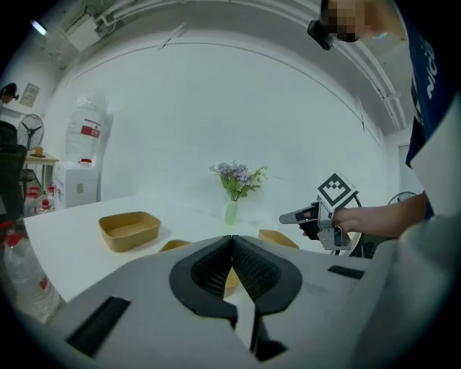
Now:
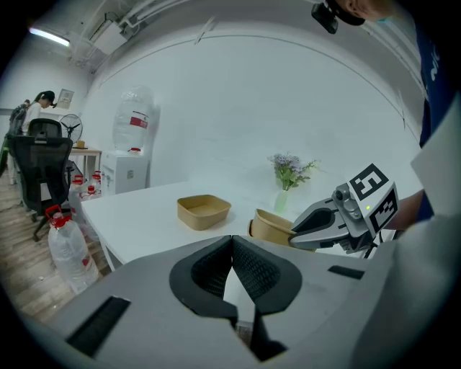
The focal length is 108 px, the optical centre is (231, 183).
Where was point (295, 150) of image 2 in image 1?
[244, 159]
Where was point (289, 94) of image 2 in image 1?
[240, 102]
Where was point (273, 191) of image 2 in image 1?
[223, 202]
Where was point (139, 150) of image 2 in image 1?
[90, 161]
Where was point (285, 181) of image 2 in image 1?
[233, 191]
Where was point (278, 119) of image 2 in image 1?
[227, 127]
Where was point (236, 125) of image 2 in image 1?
[184, 134]
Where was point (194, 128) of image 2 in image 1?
[142, 138]
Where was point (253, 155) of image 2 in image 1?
[200, 165]
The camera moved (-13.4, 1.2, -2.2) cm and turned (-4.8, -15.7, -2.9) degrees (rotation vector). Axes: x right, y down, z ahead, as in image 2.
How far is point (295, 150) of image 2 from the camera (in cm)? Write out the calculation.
In image 1: (244, 159)
Lens distortion: too large to triangulate
Estimated depth ~ 59.7 cm
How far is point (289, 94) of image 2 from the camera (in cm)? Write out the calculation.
In image 1: (240, 102)
Lens distortion: too large to triangulate
Estimated depth ~ 55.4 cm
